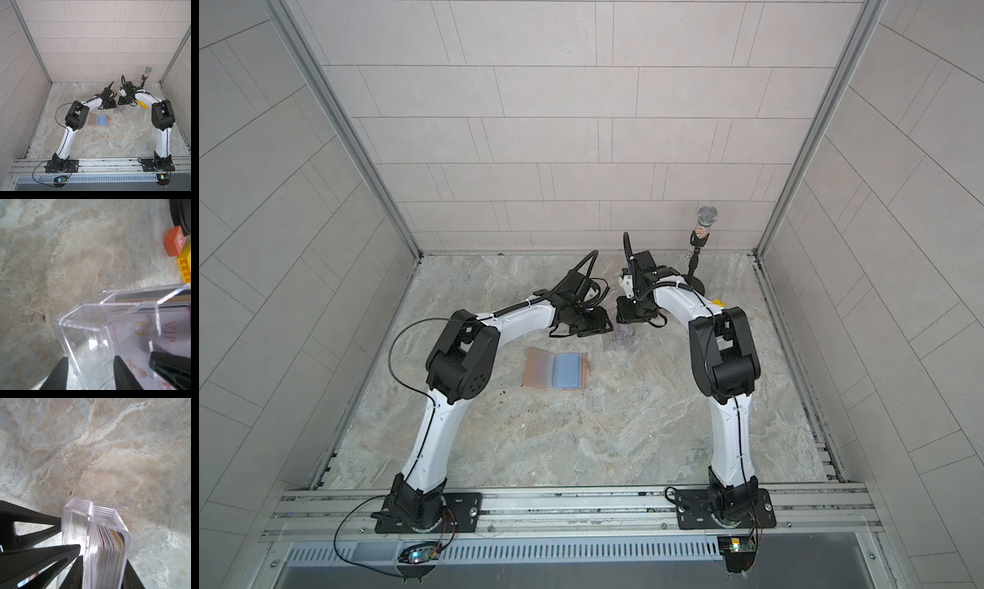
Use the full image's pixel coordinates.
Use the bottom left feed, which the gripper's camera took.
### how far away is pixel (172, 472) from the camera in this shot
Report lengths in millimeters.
113 millimeters.

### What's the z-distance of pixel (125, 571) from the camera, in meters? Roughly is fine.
0.07 meters.

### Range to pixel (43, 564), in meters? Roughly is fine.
0.08 meters.

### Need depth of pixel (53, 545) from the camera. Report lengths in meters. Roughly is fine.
0.17 meters.

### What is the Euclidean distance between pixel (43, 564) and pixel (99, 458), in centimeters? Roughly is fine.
12 centimeters.

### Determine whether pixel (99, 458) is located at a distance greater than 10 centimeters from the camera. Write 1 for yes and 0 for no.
1

